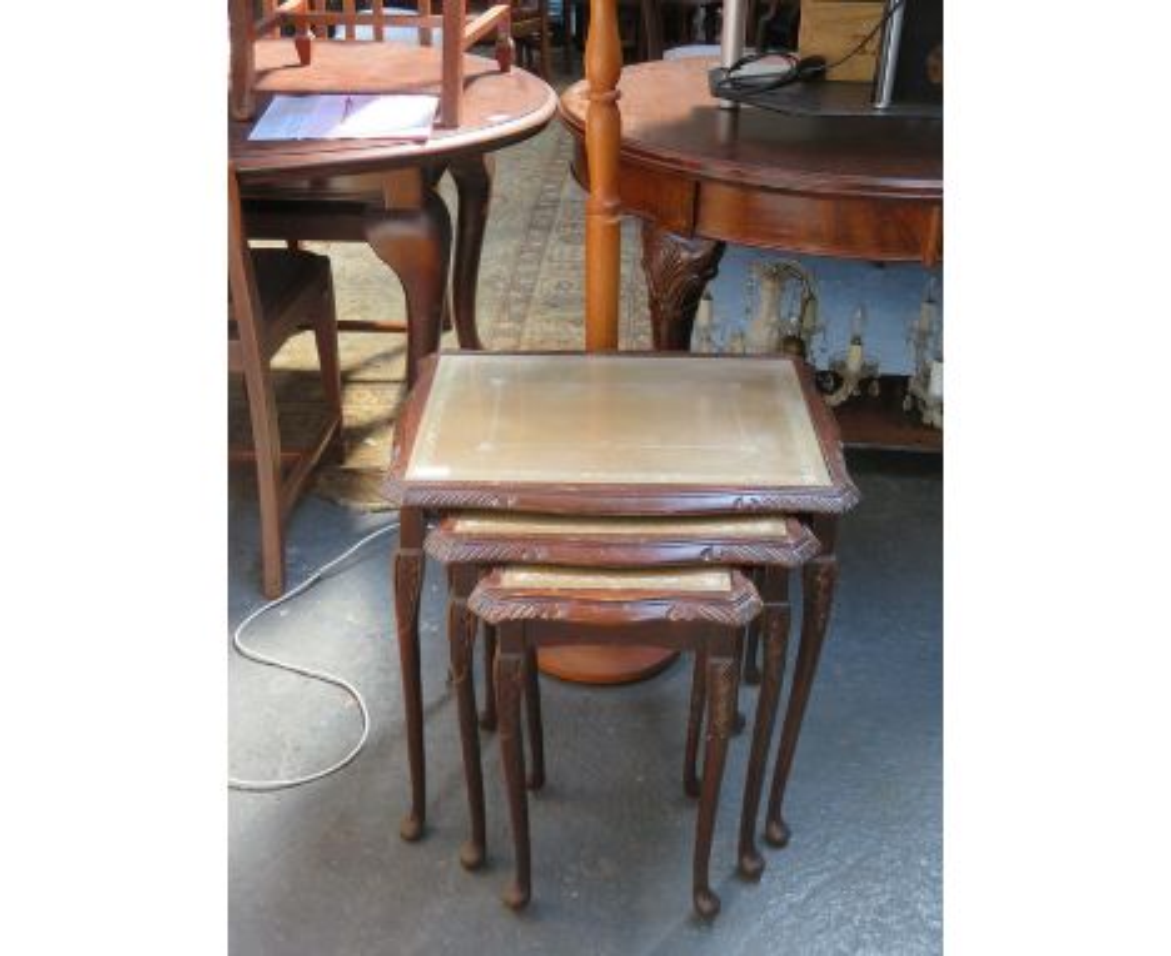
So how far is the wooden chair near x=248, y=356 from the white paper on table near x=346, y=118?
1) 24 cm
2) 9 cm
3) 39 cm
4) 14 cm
3)

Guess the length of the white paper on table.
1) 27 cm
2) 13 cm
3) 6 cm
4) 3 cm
1)

